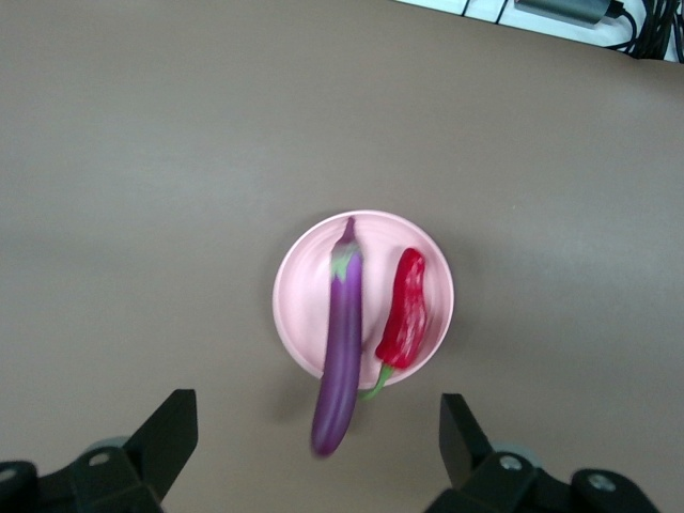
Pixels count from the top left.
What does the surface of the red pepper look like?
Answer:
Shiny and slightly wrinkled
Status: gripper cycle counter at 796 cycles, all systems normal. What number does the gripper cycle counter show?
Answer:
The gripper cycle counter shows 796 cycles.
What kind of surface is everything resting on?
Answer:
The things are on a smooth, plain greyish-beige surface.
What is the current distance between the fingertips and the eggplant at column 342, row 332 (meters)? Reply in plain English.
Answer:
About 0.277 meters from the eggplant at column 342, row 332.
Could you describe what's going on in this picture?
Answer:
A round pink plate sits on a plain surface, holding a long purple eggplant and a red chili pepper with a green stem. Two black gripper fingers reach in from the bottom corners. At the top right there is a grey device with dark cables on a white area.
